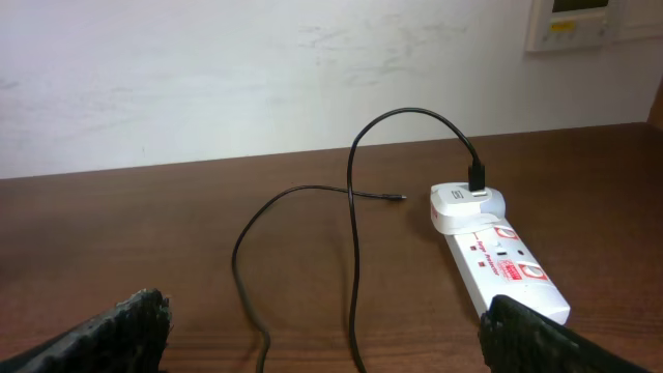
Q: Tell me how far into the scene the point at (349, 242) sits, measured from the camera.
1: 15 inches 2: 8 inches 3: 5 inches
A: 1
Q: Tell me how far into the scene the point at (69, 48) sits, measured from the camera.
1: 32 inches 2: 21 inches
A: 2
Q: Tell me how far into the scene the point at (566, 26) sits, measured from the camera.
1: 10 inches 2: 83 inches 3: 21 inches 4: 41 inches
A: 3
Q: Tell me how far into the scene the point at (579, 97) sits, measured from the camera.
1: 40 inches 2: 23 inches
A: 2
